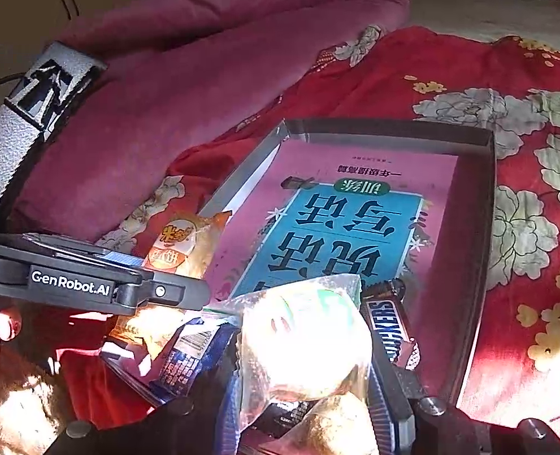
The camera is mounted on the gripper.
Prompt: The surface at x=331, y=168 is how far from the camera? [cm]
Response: Approximately 33.2 centimeters.

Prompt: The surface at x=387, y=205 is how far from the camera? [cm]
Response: Approximately 27.4 centimeters.

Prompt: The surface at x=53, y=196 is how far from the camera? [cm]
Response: Approximately 35.3 centimeters.

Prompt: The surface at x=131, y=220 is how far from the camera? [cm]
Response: Approximately 41.7 centimeters.

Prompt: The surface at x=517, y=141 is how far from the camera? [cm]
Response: Approximately 28.3 centimeters.

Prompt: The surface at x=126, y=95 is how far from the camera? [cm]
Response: Approximately 46.6 centimeters.

